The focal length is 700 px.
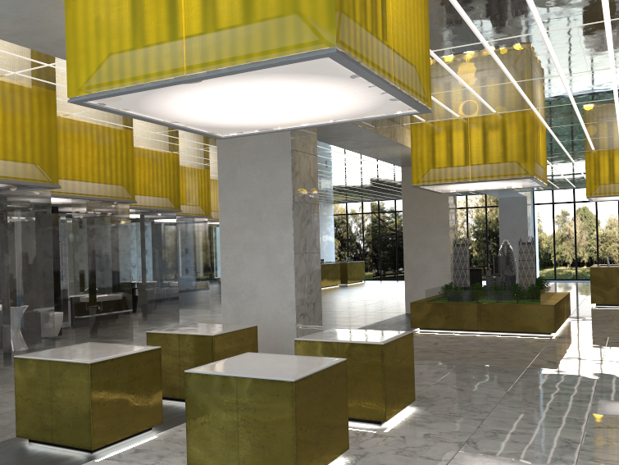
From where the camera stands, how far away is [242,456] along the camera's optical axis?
719 cm

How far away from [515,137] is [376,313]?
366 inches

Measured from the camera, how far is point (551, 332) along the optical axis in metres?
19.9

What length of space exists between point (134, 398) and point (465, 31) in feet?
26.0

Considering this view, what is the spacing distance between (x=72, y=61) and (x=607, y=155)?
25787 millimetres

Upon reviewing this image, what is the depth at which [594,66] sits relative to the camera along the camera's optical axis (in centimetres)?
1533

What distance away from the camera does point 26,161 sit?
517 inches

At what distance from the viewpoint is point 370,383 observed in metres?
9.83

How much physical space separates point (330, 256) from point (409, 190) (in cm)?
2748

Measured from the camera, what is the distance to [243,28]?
6568mm

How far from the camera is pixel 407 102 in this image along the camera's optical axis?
8.63 m

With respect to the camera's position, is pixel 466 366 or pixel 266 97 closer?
pixel 266 97

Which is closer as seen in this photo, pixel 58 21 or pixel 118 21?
pixel 118 21

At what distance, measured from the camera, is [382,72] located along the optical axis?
24.5 ft

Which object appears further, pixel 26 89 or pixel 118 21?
pixel 26 89

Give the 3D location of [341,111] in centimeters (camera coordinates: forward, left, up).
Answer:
(909, -37, 151)

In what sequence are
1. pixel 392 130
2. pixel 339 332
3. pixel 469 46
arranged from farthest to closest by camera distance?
pixel 392 130 → pixel 469 46 → pixel 339 332

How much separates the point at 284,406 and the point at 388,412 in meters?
3.17

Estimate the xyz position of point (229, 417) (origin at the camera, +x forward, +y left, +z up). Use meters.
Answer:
(7.25, 0.84, -1.94)

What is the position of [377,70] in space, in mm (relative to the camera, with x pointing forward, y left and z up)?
(7319, -650, 1615)

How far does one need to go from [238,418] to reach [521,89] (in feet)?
41.5

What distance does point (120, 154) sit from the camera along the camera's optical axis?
18536 mm

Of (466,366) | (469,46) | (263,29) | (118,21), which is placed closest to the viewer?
(263,29)
